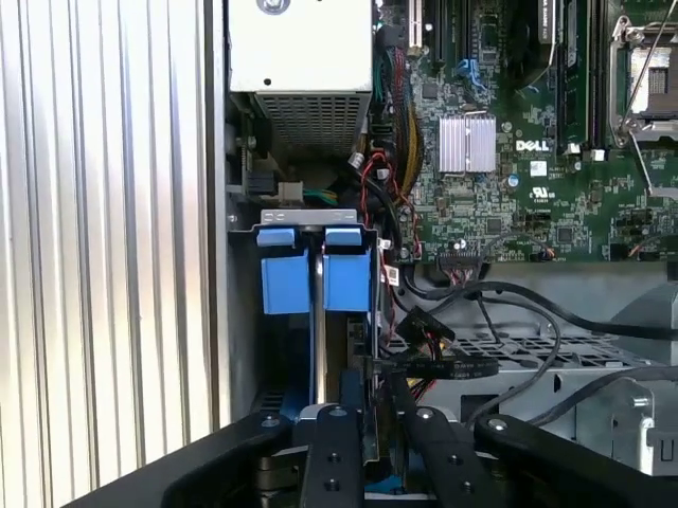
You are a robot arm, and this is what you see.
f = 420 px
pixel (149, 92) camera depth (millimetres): 339
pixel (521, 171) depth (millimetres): 333
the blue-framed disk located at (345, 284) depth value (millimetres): 196
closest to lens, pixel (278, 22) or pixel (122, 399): pixel (278, 22)
